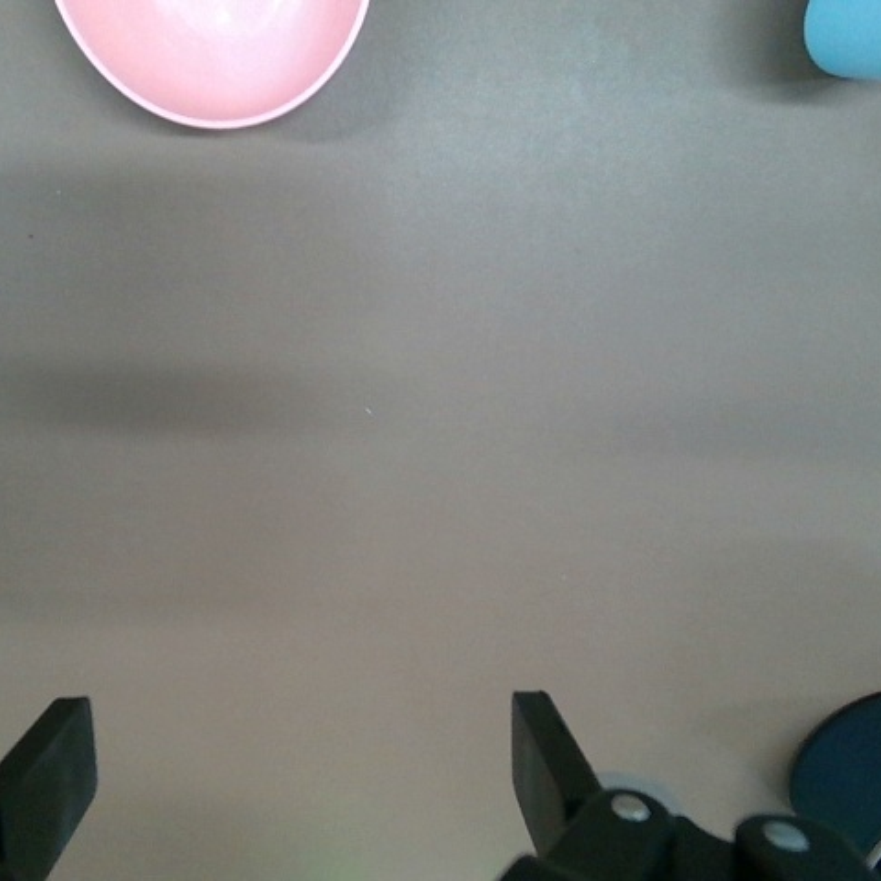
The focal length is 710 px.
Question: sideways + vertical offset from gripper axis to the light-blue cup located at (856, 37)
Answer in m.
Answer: 0.238 m right, then 0.223 m up

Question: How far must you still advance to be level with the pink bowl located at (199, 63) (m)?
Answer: 0.194 m

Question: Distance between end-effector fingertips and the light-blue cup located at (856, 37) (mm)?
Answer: 371 mm

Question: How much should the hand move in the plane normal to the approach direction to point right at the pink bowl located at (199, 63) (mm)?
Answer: 59 mm left, then 217 mm up

